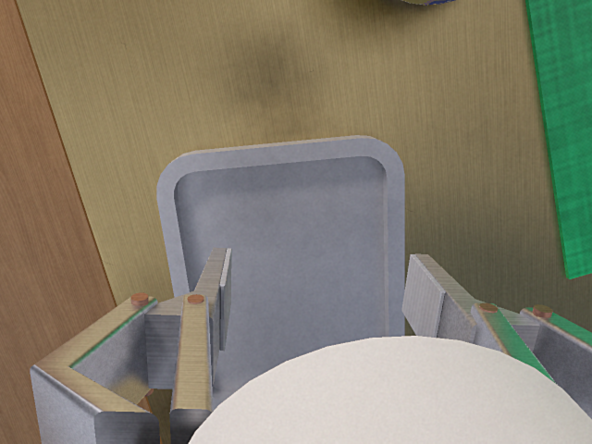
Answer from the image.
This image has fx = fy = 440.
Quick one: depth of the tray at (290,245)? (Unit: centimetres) Roughly 21.6 cm from the viewpoint.
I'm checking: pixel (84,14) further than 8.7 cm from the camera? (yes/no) yes
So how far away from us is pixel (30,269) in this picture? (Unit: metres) Approximately 0.952 m.
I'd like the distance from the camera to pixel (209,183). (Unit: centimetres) Close to 20.4 cm.
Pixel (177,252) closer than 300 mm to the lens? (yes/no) yes
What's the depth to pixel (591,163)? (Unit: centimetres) I'd estimate 21.3 cm.
